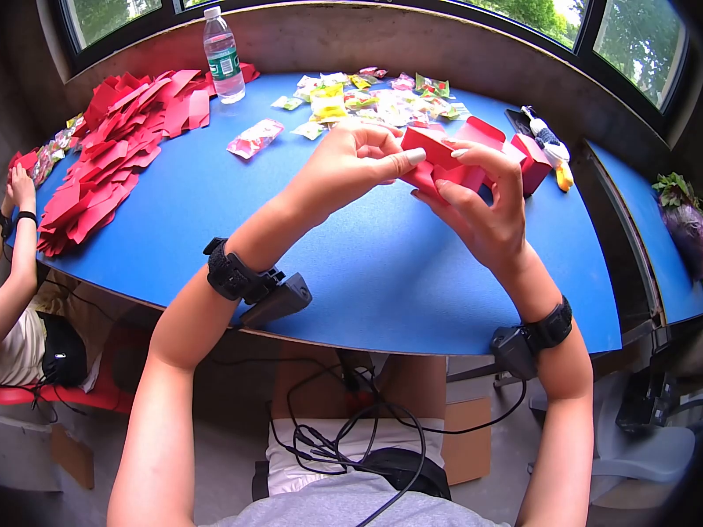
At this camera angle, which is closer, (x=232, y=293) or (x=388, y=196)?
(x=232, y=293)

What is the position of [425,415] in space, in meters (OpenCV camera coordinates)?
(0.159, 0.319, 0.490)

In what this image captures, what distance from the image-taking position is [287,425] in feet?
1.53

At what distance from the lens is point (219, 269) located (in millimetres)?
197

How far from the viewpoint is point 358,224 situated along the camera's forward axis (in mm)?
333

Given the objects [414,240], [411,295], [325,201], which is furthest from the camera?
[414,240]

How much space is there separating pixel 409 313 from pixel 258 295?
0.508ft

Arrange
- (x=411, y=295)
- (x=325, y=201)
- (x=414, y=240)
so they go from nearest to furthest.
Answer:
(x=325, y=201), (x=411, y=295), (x=414, y=240)

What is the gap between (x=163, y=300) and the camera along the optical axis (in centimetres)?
27.4

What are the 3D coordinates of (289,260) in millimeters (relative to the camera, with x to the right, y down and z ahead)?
(-70, -3, 304)

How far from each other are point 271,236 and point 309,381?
16.25 inches

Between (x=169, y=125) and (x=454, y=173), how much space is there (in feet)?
1.78

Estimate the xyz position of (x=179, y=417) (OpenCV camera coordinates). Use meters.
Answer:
(-0.161, 0.152, 0.190)

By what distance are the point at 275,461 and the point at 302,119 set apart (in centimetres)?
68.4

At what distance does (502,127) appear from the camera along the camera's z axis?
0.46m

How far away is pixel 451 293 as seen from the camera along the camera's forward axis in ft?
0.97

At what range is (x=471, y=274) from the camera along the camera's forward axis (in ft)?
1.01

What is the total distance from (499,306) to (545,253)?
0.13m

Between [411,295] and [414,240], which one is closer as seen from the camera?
[411,295]

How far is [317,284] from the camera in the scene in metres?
0.29

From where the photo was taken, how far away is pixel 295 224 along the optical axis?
7.73 inches

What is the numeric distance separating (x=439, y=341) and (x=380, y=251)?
0.400ft
